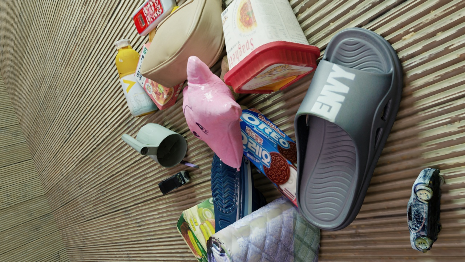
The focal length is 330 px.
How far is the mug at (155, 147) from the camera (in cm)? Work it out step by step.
Opposite edges: (124, 134), (178, 164)
Actual size ≈ 14.5 cm
Apparent size = √((178 − 124)² + (164 − 134)²) = 62 px
Distance = focal length × actual size ÷ apparent size = 330 × 14.5 ÷ 62 = 77.2 cm
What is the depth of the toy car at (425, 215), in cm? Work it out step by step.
Opposite edges: (428, 167), (423, 252)
Actual size ≈ 10.2 cm
Apparent size = √((428 − 423)² + (252 − 167)²) = 85 px
Distance = focal length × actual size ÷ apparent size = 330 × 10.2 ÷ 85 = 39.6 cm
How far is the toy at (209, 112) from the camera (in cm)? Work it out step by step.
Opposite edges: (191, 56), (238, 170)
Actual size ≈ 19.2 cm
Apparent size = √((238 − 191)² + (170 − 56)²) = 123 px
Distance = focal length × actual size ÷ apparent size = 330 × 19.2 ÷ 123 = 51.5 cm
